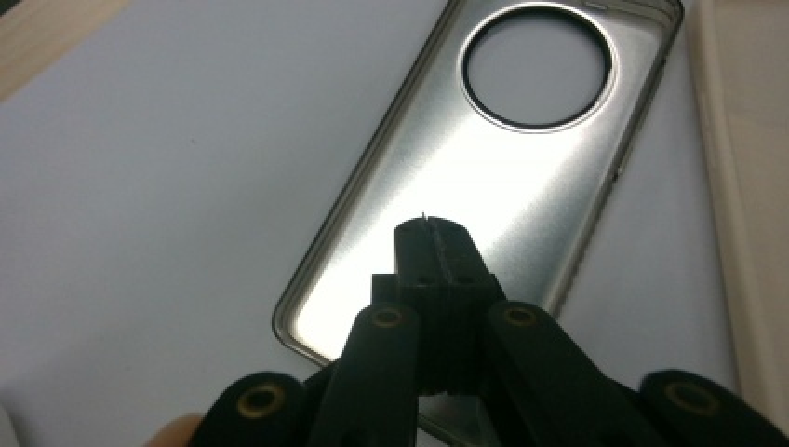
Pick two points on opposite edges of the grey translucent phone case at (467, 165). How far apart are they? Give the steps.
Actual size: about 8.5 cm
Opposite edges: (385, 118), (589, 234)
Apparent size = sqrt((589 - 385)^2 + (234 - 118)^2) = 235 px
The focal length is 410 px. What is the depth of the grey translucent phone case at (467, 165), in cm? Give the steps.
Distance = focal length * actual size / apparent size = 410 * 8.5 / 235 = 14.8 cm
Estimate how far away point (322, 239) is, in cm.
14.6
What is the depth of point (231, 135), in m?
0.169
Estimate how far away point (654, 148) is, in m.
0.139
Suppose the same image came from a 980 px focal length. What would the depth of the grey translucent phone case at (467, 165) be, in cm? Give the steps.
Distance = focal length * actual size / apparent size = 980 * 8.5 / 235 = 35.4 cm
